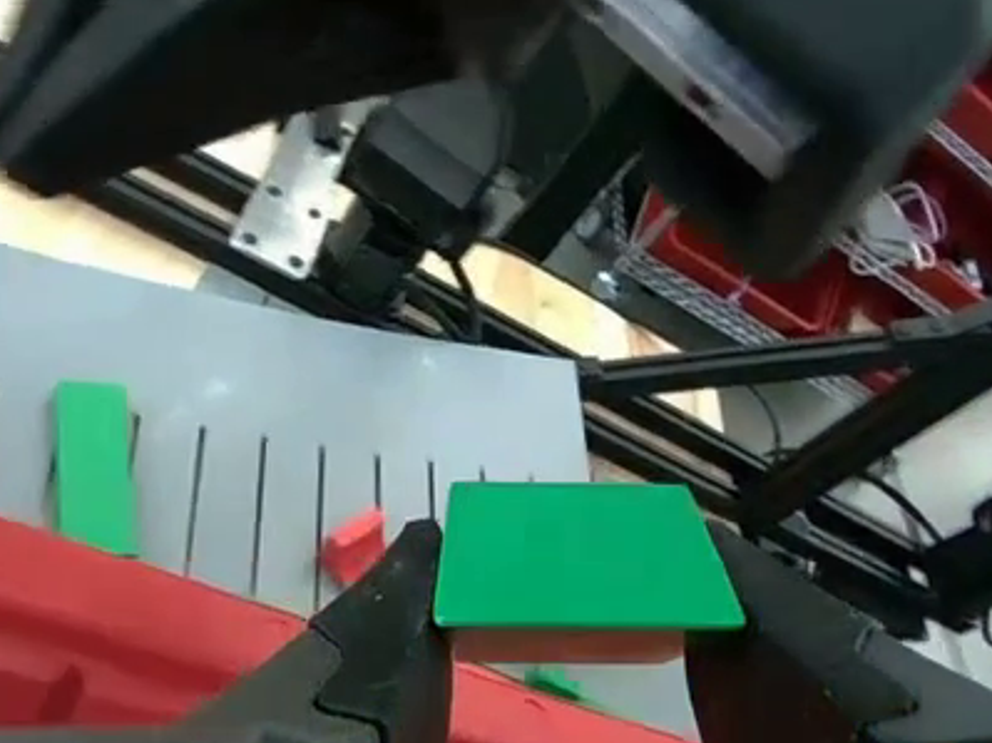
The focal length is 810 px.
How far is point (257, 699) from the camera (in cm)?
6.1
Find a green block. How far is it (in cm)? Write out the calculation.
Pixel: (585, 557)
Opposite edges: (441, 556), (719, 556)
Span in the image = 719 - 441 = 278 px
Real span ≈ 3.2 cm
Depth = focal length × real span / span in the image = 810 × 3.2 / 278 = 9.3 cm
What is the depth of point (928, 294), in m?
2.109
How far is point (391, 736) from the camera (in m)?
0.065
